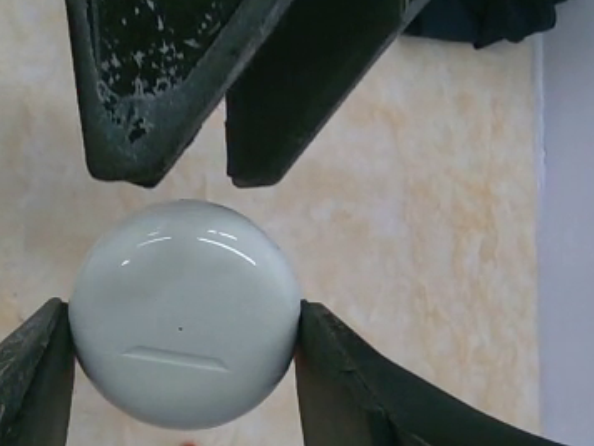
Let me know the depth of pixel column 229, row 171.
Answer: Measured from the camera, pixel column 229, row 171 is 17 cm away.
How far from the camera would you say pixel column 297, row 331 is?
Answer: From the look of it, pixel column 297, row 331 is 14 cm from the camera.
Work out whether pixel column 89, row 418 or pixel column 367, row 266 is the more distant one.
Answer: Ranking pixel column 89, row 418 and pixel column 367, row 266 by depth, the farther comes out as pixel column 367, row 266.
